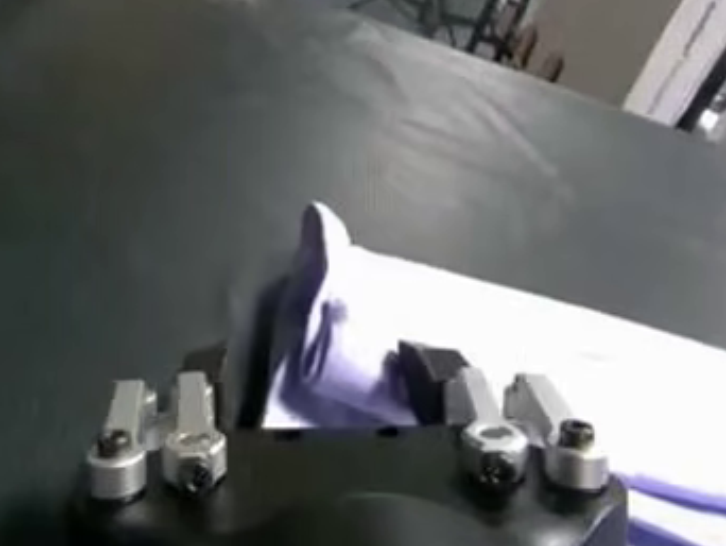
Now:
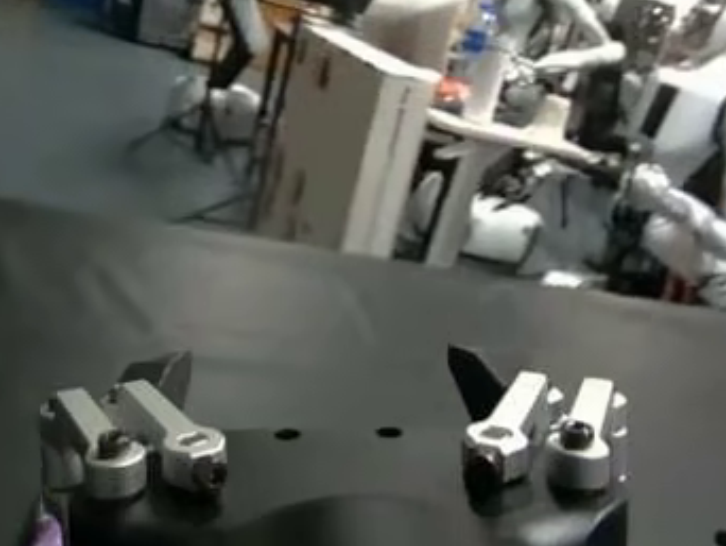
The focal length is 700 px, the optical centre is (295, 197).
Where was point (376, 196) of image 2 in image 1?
[656, 95]
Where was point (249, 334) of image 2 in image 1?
[651, 202]
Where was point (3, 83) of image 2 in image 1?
out of view
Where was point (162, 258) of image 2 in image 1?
[542, 109]
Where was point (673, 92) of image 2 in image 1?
out of view
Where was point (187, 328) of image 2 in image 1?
[593, 183]
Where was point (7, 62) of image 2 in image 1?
out of view
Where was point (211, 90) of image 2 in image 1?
out of view
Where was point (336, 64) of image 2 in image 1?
out of view
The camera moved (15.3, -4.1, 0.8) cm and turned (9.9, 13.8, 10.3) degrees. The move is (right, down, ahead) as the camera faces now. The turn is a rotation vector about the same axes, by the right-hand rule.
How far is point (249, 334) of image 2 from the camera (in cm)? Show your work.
In image 1: (651, 202)
Lens distortion: small
With the camera's turn undone = (651, 202) rotated by (-9.9, -13.8, -10.3) degrees = (467, 274)
Shift in x = 467 - 249 = 218 px
Pixels from centre = 467 - 295 = 172 px
Depth = (focal length × move right - pixels from centre × move ahead) / shift = (700 × 15.3 - 172 × 0.8) / 218 = (10710 - 137.6) / 218 = 10572.4 / 218 = 48.5 cm
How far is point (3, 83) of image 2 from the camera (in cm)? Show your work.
In image 1: out of view, so can't triangulate
Depth by eye ≈ 377.6 cm
